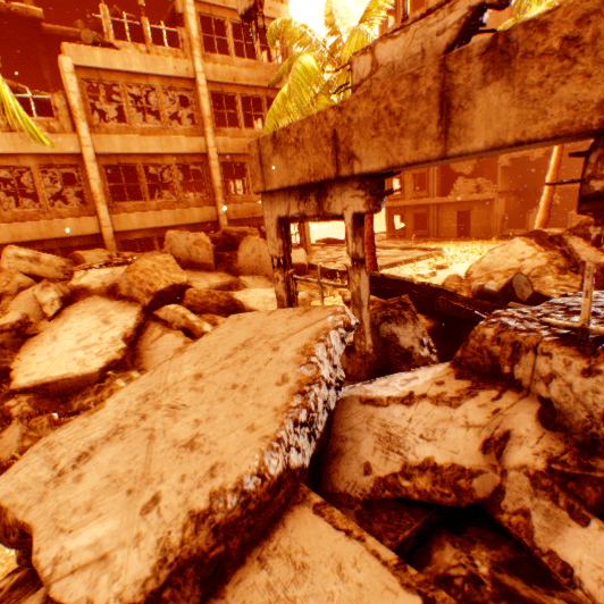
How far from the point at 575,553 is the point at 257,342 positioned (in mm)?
2682

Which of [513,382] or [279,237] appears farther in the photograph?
[279,237]

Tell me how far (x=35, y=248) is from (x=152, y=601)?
15585mm

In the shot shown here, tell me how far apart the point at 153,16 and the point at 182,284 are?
2144 cm

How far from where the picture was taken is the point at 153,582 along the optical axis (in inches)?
70.8

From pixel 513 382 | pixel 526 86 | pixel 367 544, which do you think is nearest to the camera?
pixel 367 544

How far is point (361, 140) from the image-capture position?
3.34 metres

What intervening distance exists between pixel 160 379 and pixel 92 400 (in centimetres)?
510

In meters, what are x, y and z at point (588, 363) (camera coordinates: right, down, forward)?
(1.80, 0.39, 2.23)

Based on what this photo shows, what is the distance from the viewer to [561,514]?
2.10 m

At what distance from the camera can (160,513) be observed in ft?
6.97

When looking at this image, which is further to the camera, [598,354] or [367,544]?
[598,354]

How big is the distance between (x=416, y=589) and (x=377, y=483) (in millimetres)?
852

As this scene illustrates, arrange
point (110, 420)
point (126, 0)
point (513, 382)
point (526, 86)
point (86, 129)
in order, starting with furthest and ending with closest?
point (126, 0) → point (86, 129) → point (110, 420) → point (513, 382) → point (526, 86)

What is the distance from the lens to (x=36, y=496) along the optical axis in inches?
104

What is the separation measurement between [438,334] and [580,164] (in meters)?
30.7

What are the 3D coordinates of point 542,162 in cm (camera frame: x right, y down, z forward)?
(1812, -1045, 2727)

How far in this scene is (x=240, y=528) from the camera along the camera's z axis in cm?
206

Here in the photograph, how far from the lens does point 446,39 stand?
261 centimetres

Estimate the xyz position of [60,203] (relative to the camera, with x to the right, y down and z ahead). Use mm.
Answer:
(-13193, -5357, 20300)

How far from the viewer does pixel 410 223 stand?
30889 millimetres

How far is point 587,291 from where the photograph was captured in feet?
7.58

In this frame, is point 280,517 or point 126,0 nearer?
point 280,517
